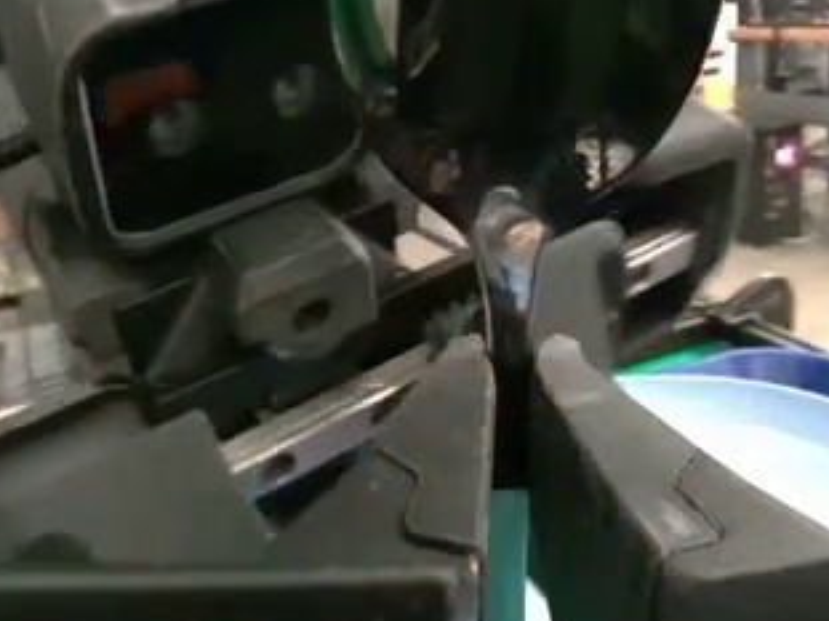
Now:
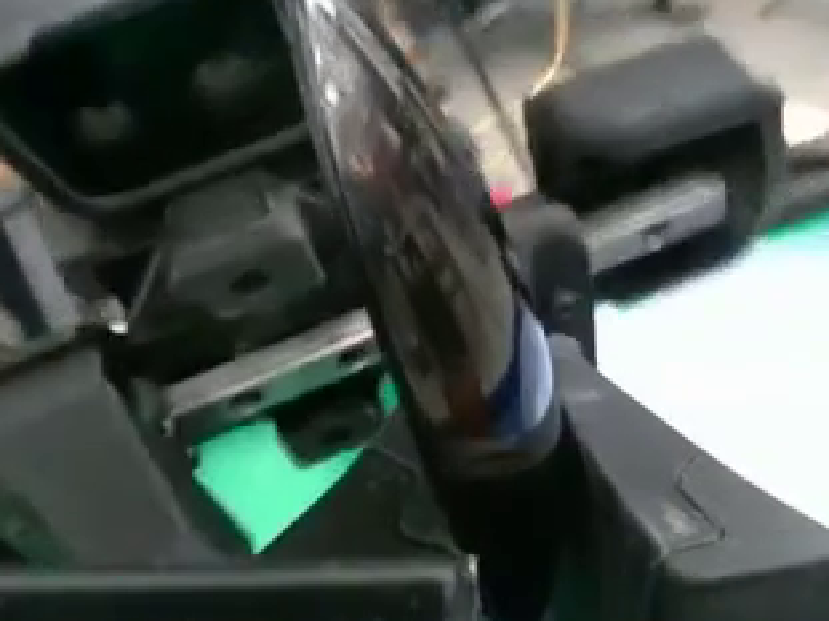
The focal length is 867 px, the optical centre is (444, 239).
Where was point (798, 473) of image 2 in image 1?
hidden
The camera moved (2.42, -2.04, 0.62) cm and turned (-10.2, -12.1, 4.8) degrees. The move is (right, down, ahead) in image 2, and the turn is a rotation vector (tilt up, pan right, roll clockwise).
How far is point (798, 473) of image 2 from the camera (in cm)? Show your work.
Same point in image 1: hidden, so can't triangulate
Depth ≈ 34.3 cm
